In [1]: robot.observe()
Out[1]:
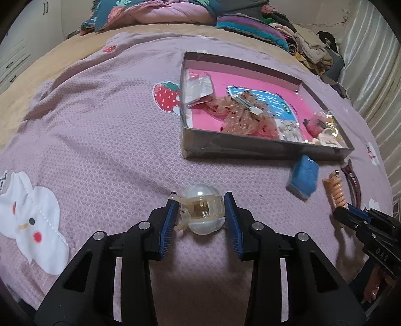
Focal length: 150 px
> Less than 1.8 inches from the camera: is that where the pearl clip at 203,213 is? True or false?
False.
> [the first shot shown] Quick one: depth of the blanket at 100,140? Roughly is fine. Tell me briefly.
Close to 6 inches.
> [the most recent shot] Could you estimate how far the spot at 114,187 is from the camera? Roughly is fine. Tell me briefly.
Approximately 5 inches.
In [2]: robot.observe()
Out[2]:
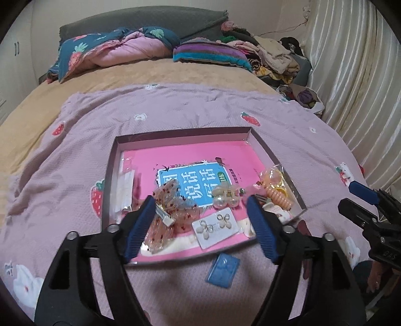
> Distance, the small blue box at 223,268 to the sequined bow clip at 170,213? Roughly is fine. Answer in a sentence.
They're about 4 inches apart.
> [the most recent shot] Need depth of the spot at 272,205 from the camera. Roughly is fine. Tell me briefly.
Maybe 8 inches.
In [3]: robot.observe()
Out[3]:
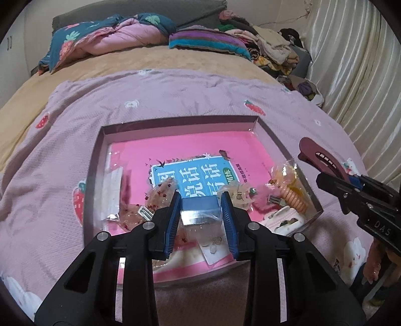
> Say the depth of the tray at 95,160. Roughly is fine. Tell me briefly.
Looks like 7 inches.
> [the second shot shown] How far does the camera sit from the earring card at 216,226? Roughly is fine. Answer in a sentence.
I'd say 8 inches.
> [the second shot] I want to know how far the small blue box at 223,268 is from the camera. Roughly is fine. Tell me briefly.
Close to 6 inches.
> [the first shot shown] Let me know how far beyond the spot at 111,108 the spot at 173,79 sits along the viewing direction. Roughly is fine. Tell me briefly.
About 2 inches.
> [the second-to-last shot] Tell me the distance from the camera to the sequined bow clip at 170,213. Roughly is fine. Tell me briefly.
Maybe 8 inches.
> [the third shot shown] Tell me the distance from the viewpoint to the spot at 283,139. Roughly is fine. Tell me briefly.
Roughly 12 inches.
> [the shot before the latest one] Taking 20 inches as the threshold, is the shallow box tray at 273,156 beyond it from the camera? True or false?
False.
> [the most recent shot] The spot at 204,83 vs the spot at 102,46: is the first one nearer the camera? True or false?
True.
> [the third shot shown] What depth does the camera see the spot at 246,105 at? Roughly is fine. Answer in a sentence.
I'd estimate 15 inches.
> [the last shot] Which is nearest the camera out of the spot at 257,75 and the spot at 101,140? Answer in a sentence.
The spot at 101,140 is the nearer one.
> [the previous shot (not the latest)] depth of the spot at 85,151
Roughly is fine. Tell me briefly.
Roughly 10 inches from the viewpoint.
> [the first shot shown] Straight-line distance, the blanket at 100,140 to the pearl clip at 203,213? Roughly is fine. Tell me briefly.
Roughly 5 inches.
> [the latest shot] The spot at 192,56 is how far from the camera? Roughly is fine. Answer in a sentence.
The spot at 192,56 sits about 29 inches away.
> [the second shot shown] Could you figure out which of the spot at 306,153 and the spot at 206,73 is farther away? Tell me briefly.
The spot at 206,73, I'd say.
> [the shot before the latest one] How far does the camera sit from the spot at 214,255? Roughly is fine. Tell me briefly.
7 inches.
